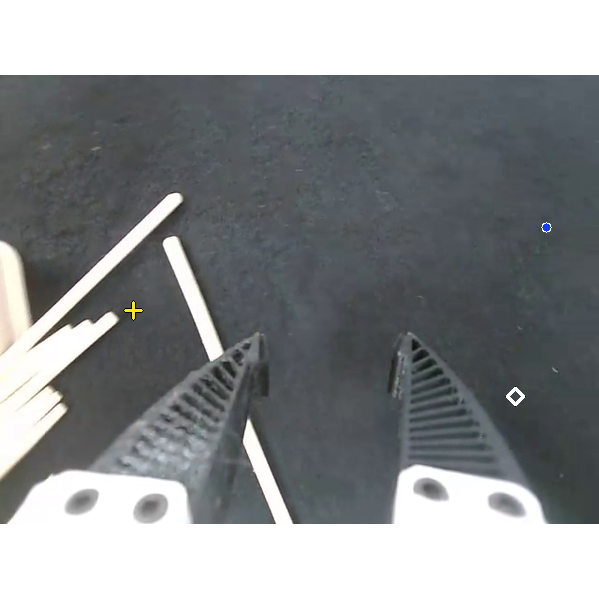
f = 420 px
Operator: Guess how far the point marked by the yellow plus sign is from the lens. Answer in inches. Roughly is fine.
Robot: 8 in
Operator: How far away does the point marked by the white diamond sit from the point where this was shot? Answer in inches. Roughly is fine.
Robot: 7 in
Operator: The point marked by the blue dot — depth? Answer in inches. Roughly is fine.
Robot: 7 in
